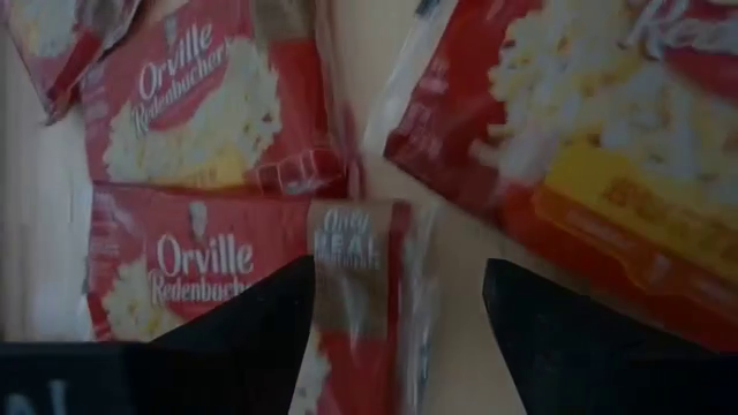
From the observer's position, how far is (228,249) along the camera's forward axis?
0.138m

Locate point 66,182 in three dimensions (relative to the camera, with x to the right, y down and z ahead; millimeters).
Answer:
(-201, -19, 243)

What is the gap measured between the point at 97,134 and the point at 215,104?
90 millimetres

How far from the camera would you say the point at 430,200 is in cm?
13.0

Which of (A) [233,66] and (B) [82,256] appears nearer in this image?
(A) [233,66]

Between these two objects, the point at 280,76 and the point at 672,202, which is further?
the point at 280,76

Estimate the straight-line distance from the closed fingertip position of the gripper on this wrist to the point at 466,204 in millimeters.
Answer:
28

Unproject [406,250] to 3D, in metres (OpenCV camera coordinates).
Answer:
(0.011, 0.012, 0.117)

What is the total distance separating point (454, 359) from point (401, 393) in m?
0.021

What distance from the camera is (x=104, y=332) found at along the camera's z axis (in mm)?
176

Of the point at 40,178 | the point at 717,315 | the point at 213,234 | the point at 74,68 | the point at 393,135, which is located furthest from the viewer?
the point at 40,178

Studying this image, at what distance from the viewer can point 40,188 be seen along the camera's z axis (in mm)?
259

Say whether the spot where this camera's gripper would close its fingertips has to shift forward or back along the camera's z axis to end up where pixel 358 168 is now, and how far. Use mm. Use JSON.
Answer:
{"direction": "forward", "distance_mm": 29}

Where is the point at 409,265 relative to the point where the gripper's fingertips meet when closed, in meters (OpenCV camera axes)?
(0.002, -0.002, 0.010)

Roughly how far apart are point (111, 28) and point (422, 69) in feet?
0.593

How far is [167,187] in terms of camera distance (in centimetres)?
16.6

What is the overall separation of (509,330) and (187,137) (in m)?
0.148

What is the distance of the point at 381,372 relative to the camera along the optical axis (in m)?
0.119

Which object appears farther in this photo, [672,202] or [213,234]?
[213,234]

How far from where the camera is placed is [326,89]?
5.38 inches

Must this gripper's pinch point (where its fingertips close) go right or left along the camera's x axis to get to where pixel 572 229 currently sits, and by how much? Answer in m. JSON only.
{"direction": "right", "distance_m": 0.042}

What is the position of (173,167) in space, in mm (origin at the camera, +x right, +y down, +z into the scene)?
(-89, -20, 167)

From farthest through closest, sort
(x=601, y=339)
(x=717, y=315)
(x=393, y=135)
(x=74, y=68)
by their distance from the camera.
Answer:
(x=74, y=68), (x=393, y=135), (x=717, y=315), (x=601, y=339)

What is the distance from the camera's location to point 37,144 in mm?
263

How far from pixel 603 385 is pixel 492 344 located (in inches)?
2.37

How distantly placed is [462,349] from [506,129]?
0.237ft

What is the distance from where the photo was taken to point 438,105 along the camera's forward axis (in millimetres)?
113
